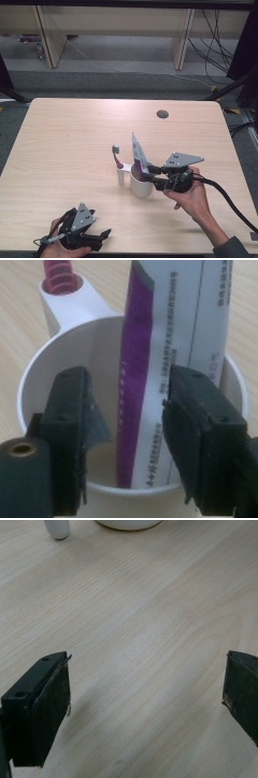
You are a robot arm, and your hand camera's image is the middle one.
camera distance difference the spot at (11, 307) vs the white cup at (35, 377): 7.6 inches.
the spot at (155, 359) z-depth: 4.2 inches.
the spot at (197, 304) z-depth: 4.3 inches.
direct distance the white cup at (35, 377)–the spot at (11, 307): 8.7 inches.
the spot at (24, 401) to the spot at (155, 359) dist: 1.6 inches.
